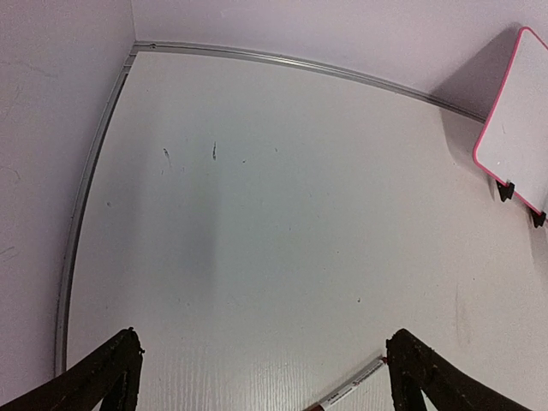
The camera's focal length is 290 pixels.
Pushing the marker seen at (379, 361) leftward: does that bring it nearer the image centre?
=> Yes
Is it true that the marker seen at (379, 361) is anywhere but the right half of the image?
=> No
